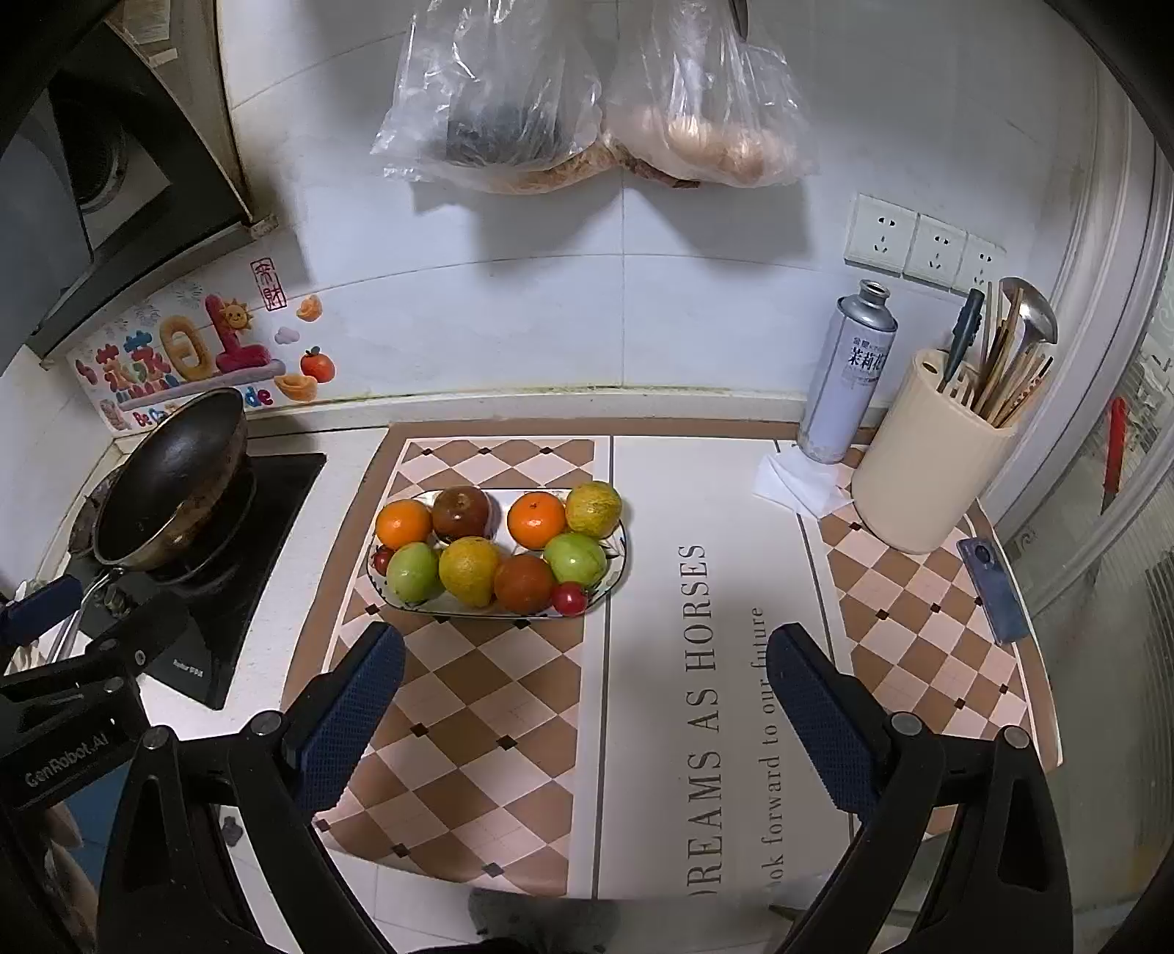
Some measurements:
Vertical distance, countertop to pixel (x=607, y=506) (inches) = 3
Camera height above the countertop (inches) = 16
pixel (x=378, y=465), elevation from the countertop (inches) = 0
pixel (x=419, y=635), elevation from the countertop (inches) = 0
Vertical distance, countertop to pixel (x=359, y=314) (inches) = 7
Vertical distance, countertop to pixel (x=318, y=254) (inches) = 11
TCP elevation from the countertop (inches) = 11
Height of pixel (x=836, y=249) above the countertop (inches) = 10
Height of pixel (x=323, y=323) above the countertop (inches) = 7
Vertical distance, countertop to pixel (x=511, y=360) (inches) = 4
